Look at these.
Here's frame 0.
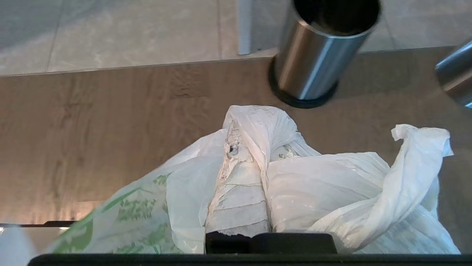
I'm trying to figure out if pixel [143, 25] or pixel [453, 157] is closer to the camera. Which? pixel [453, 157]
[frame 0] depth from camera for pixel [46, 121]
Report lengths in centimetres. 75.2 centimetres
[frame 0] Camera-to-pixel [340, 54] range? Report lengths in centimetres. 52.6 centimetres
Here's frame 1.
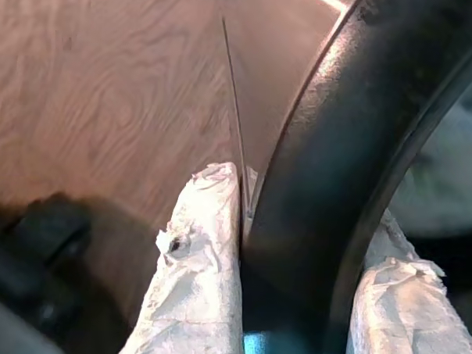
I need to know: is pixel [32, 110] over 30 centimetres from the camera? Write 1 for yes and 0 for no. 1
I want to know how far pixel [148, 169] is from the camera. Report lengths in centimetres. 64.9 centimetres
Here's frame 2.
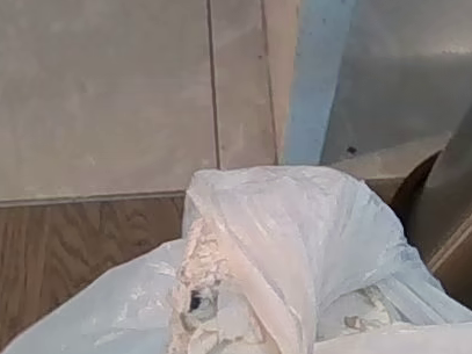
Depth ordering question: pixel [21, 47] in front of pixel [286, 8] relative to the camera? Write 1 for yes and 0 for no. 0
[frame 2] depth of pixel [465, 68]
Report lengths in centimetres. 81.9 centimetres
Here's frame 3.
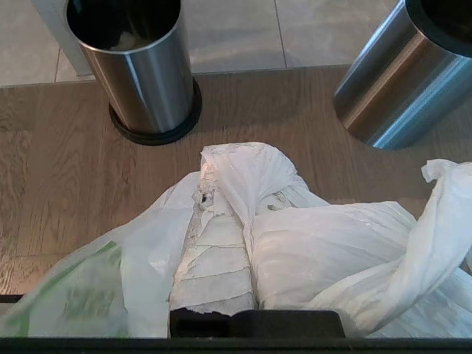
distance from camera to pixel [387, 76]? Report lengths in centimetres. 64.3 centimetres
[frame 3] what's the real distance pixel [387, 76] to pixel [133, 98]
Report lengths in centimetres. 49.4 centimetres
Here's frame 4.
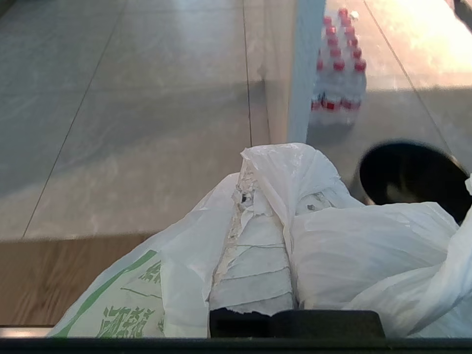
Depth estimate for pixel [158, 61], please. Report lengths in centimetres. 130.5 centimetres
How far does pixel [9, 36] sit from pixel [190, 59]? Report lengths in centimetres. 86.6 centimetres
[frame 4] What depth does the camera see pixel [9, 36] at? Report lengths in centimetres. 147.9 centimetres
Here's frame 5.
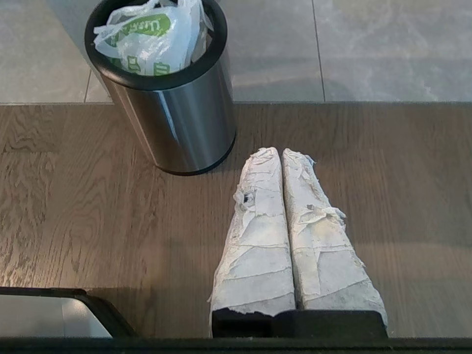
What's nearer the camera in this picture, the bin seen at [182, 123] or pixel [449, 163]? the bin seen at [182, 123]
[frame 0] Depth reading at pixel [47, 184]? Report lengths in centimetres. 68.7 centimetres
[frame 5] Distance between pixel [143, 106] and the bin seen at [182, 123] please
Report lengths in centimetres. 7.5 centimetres
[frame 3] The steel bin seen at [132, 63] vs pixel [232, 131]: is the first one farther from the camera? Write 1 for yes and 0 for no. 0
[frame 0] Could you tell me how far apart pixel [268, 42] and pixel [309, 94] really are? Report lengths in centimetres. 27.2 centimetres
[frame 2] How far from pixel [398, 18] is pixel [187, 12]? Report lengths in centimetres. 23.1 centimetres
